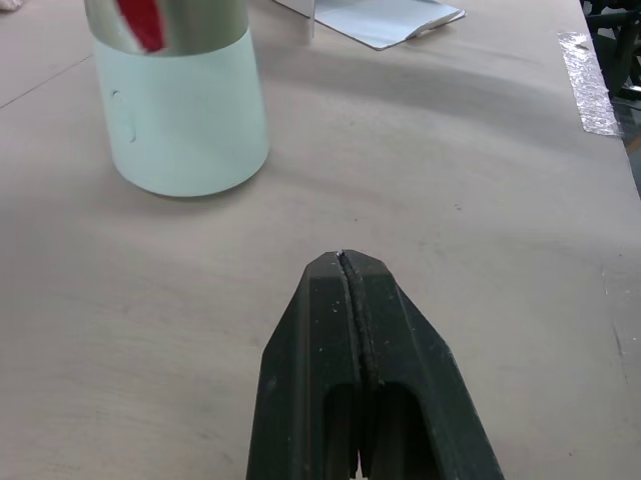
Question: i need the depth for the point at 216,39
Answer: approximately 15.3 centimeters

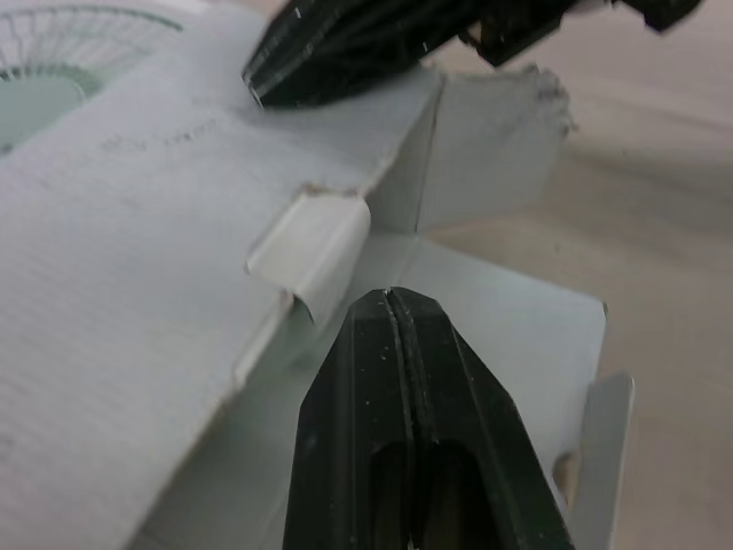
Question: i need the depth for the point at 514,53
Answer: approximately 15.0 centimeters

